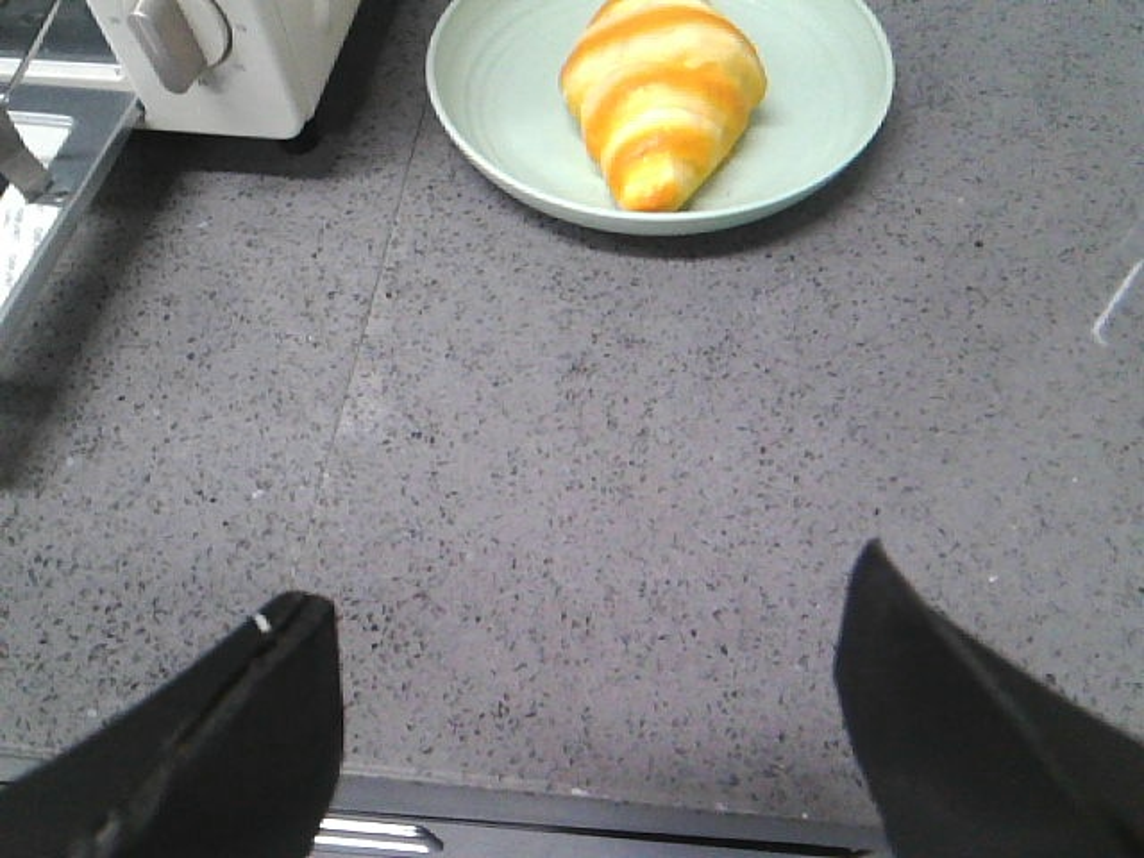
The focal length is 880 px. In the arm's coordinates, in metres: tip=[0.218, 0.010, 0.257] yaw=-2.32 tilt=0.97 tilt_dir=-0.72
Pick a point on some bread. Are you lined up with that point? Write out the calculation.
Bread: pixel (662, 79)
Where the gripper would land if lowered vertically: (611, 844)
Error right in the picture ≈ 0.029 m
Error up in the picture ≈ 0.258 m
Picture right, in the arm's axes = (cos(yaw), sin(yaw)) = (cos(-2.32), sin(-2.32)) = (-0.681, -0.732)
Picture up, in the arm's axes = (-sin(yaw), cos(yaw)) = (0.732, -0.681)
Move = error right × picture right + error up × picture up = 0.029 × (-0.681, -0.732) + 0.258 × (0.732, -0.681) = (0.169, -0.197) m
New position = tip + move = (0.218, 0.010) + (0.169, -0.197) = (0.387, -0.187) m
Distance to move = √(0.169² + (-0.197)²) = 0.260 m
Lined up (within 0.02 m)? 0.260 ≥ 0.02, so no
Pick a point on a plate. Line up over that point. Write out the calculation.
Plate: pixel (497, 52)
Where the gripper would land if lowered vertically: (611, 844)
Error right in the picture ≈ -0.041 m
Error up in the picture ≈ 0.327 m
Picture right, in the arm's axes = (cos(yaw), sin(yaw)) = (cos(-2.32), sin(-2.32)) = (-0.681, -0.732)
Picture up, in the arm's axes = (-sin(yaw), cos(yaw)) = (0.732, -0.681)
Move = error right × picture right + error up × picture up = -0.041 × (-0.681, -0.732) + 0.327 × (0.732, -0.681) = (0.267, -0.193) m
New position = tip + move = (0.218, 0.010) + (0.267, -0.193) = (0.485, -0.183) m
Distance to move = √(0.267² + (-0.193)²) = 0.329 m
Lined up to begin with (within 0.02 m)? 0.329 ≥ 0.02, so no
